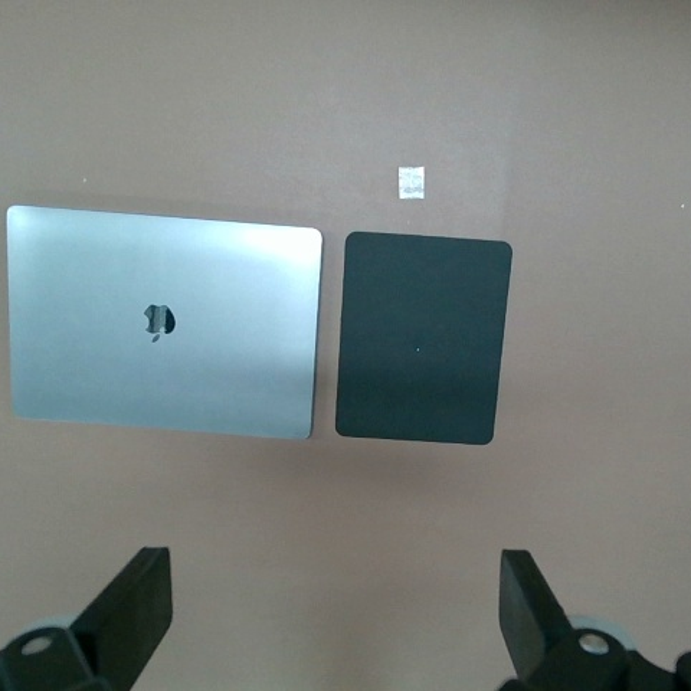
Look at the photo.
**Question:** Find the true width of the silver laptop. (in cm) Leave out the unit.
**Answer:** 20.6

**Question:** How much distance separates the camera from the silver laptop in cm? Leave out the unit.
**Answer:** 54.5

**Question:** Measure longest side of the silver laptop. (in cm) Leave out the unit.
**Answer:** 30.5

